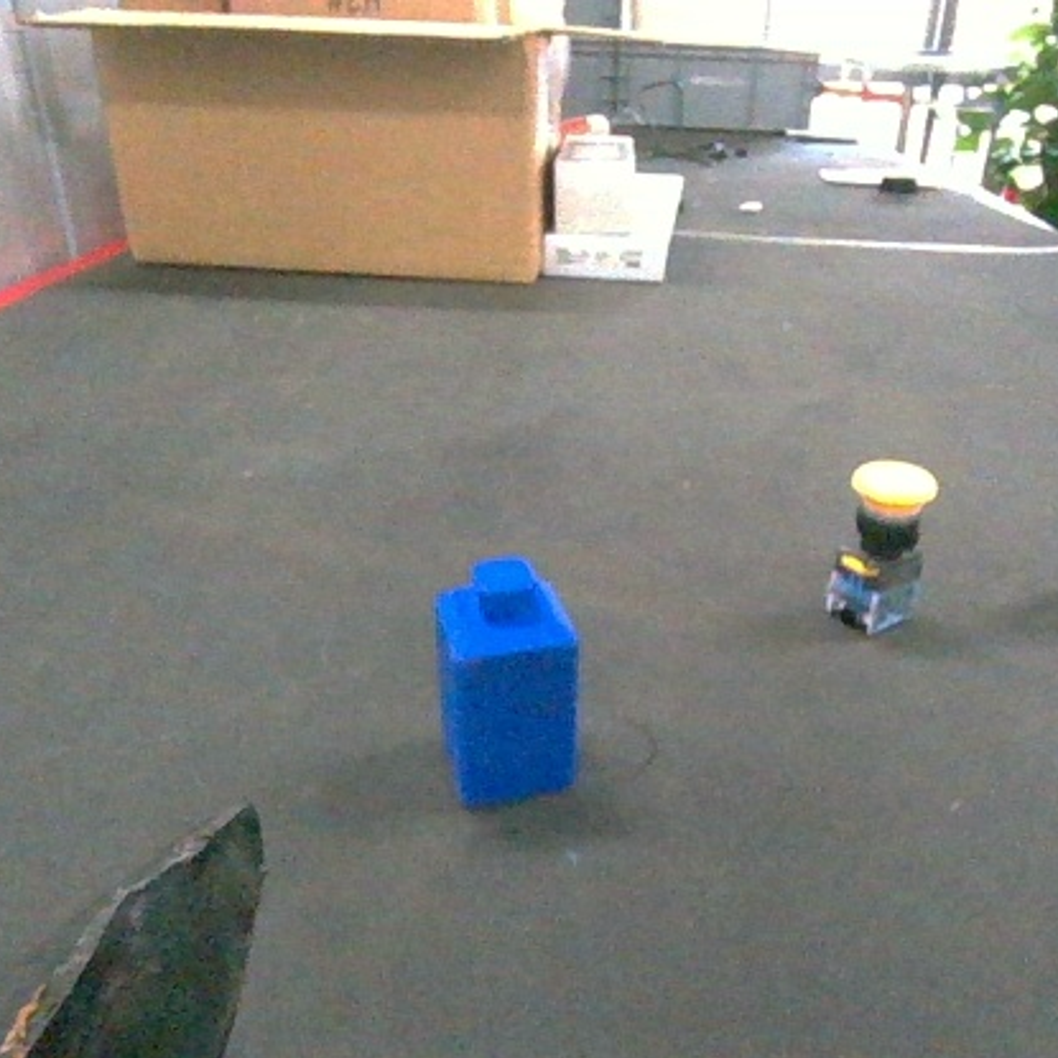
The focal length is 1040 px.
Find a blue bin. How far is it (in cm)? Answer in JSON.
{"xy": [506, 636], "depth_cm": 38.0}
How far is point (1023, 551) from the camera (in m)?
0.615
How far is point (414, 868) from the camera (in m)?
0.378
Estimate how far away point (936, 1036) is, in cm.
32.7
